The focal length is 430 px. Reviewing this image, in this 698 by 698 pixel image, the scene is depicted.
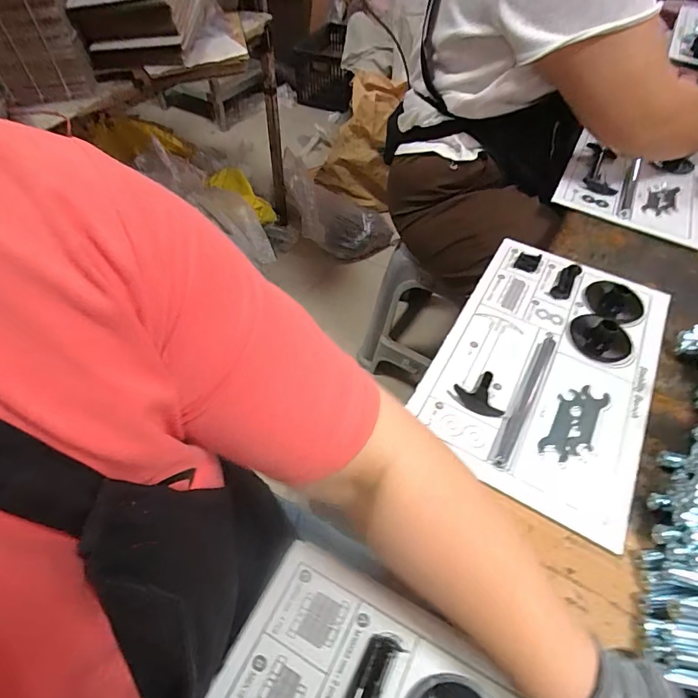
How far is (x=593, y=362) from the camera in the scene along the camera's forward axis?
1.644 ft

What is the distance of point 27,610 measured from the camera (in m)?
0.152

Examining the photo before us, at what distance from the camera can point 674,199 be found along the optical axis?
2.396ft

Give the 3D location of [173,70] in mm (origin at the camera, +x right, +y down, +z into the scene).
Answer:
(-403, -640, 981)

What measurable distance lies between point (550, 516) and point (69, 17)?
1.267 m

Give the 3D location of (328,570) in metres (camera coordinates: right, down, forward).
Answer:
(-0.016, 0.179, 0.345)

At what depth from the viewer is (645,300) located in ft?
1.876

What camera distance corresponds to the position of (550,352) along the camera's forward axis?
50.4cm

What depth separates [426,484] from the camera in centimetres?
25.5

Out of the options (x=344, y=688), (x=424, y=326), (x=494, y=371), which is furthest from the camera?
(x=424, y=326)

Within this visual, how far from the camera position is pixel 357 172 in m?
1.845

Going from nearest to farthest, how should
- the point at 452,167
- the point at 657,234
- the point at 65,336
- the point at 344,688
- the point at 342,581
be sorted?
the point at 65,336 < the point at 344,688 < the point at 342,581 < the point at 657,234 < the point at 452,167

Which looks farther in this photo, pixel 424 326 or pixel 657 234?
pixel 424 326

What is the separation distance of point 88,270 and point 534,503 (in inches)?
15.73

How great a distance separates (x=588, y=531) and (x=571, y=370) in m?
0.181

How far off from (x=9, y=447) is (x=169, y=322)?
0.067 m

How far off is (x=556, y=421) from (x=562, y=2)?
57.7 cm

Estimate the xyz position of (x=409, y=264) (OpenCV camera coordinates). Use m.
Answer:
(0.151, -0.208, 1.057)

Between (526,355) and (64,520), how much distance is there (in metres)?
0.470

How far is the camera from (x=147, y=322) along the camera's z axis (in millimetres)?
165

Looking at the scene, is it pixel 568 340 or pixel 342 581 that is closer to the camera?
pixel 342 581

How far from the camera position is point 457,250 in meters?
0.809
